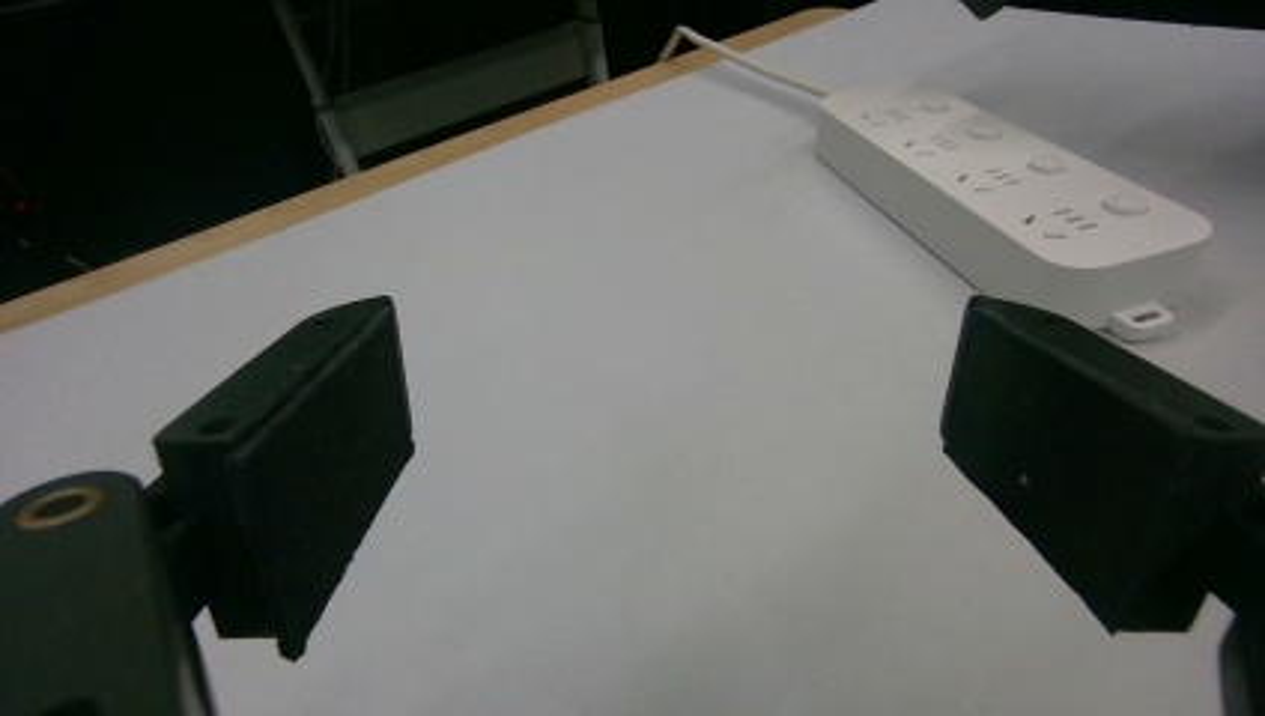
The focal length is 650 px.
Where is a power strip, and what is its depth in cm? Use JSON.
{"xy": [1069, 243], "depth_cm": 24.3}
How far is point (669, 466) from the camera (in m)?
0.226
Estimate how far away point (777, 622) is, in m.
0.179
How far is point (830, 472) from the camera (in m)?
0.215
